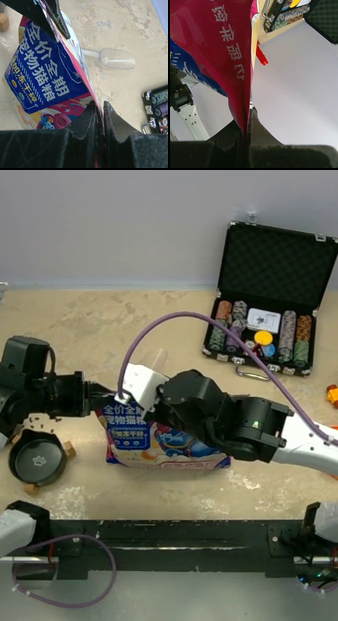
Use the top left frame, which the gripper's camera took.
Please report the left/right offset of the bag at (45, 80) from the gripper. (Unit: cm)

left: 6.8 cm

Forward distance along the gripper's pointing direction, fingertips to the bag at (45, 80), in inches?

2.0 in

